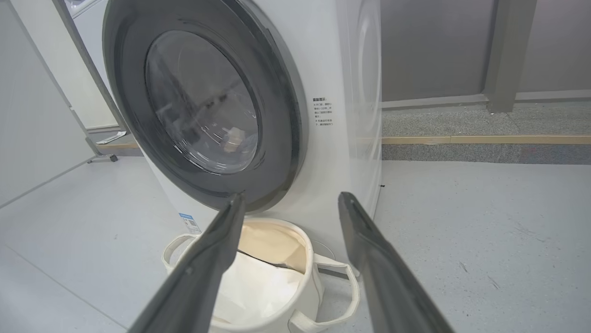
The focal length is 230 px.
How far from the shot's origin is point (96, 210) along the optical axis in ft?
4.032

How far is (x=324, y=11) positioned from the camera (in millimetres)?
307

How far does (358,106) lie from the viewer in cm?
44.3

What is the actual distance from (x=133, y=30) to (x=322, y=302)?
27.86 inches

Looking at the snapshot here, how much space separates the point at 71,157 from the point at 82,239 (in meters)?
1.207

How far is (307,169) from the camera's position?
45.7 cm

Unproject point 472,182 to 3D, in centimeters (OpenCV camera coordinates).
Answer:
(63.8, 5.7, 83.7)

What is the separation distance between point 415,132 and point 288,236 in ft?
2.457

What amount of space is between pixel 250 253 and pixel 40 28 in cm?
252.9

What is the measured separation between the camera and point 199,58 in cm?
45.2

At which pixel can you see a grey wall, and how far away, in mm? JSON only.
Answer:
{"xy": [435, 43], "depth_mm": 1025}

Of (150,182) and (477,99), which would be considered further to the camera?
(150,182)

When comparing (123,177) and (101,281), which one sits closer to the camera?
(101,281)

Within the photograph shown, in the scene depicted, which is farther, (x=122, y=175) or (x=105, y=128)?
(x=105, y=128)

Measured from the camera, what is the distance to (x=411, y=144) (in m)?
0.985

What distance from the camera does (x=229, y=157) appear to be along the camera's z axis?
0.594 metres

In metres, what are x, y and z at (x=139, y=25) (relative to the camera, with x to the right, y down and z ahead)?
(-0.286, -0.258, 0.410)

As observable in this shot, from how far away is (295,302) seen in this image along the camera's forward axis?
0.366 meters
